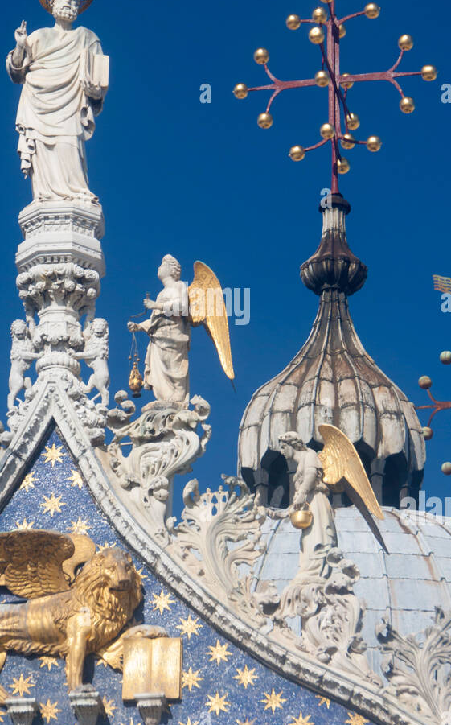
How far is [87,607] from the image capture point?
2397cm

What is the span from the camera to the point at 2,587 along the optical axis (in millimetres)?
24615

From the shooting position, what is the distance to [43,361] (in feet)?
84.1

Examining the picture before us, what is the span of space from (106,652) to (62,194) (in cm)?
589

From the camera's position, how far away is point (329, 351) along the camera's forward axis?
151 ft

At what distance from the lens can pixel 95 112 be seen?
89.3 ft

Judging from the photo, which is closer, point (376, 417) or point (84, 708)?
point (84, 708)

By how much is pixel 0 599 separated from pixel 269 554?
1656 cm

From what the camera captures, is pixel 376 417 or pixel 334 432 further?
pixel 376 417

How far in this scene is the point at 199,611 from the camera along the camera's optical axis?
949 inches

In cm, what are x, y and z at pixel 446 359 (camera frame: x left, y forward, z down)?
(-435, 4270, -6)

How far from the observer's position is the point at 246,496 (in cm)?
2480

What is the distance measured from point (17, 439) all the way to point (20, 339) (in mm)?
1434

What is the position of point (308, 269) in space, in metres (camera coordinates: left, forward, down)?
(-1.78, 46.72, -1.99)

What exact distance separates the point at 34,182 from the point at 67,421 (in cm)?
338

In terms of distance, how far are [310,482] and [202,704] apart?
283cm

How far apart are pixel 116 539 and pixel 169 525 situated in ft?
2.06

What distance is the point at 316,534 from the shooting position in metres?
24.4

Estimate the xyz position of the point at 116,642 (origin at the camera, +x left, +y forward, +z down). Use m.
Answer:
(1.21, 24.05, 3.10)

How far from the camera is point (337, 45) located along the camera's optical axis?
35.2 metres
